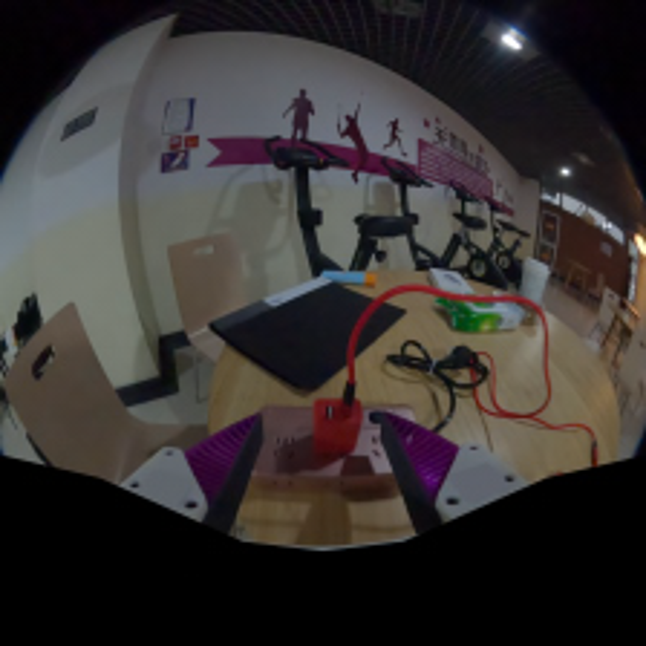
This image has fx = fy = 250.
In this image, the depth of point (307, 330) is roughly 43 cm.
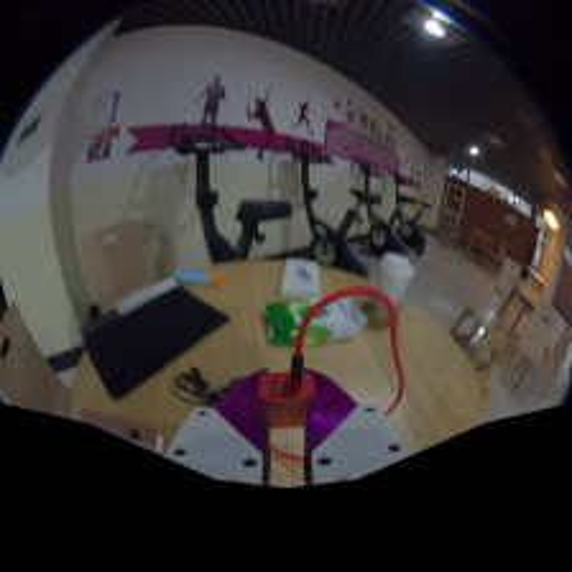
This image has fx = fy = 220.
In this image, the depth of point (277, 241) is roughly 257 cm.
